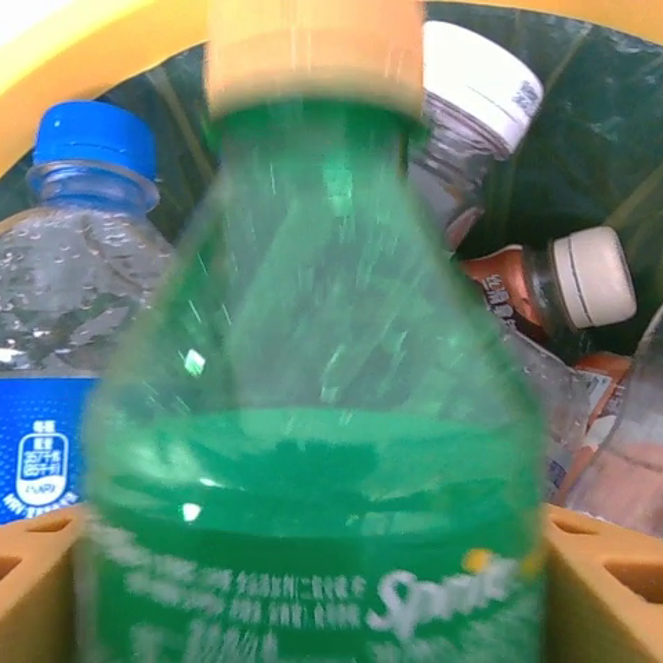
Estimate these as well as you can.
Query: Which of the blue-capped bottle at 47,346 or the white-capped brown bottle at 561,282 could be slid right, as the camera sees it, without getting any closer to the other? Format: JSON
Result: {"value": "the white-capped brown bottle"}
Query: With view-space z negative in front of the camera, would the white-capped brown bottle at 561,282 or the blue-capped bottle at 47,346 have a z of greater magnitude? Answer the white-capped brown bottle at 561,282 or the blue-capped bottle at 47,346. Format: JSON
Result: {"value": "the white-capped brown bottle"}
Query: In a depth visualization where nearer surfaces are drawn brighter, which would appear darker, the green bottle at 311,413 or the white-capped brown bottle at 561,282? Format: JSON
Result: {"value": "the white-capped brown bottle"}
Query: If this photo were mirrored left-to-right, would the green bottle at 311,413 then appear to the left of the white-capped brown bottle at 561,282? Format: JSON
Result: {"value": "no"}
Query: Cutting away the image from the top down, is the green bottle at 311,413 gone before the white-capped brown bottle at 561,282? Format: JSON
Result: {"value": "no"}
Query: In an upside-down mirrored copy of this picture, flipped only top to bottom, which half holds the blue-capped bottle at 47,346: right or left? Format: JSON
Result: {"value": "left"}
